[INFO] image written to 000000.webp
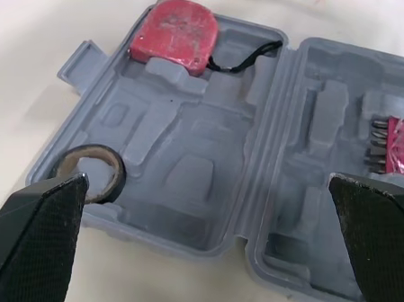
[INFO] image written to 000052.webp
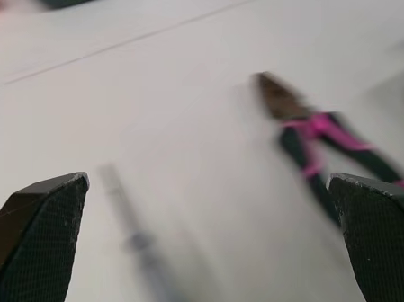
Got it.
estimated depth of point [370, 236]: 8.4 centimetres.
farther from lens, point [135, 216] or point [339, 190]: Point [135, 216].
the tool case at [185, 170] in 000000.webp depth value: 22.2 centimetres.
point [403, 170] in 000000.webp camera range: 21.7 centimetres.
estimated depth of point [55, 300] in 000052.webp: 7.4 centimetres.
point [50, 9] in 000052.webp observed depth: 36.8 centimetres.
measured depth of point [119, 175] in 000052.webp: 22.6 centimetres.
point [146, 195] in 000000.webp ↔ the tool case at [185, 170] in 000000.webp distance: 3.0 centimetres.
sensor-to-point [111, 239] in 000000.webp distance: 19.7 centimetres.
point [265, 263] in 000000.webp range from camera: 17.8 centimetres.
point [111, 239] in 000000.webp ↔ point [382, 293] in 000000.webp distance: 15.0 centimetres.
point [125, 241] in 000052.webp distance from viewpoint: 19.2 centimetres.
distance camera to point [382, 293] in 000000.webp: 7.8 centimetres.
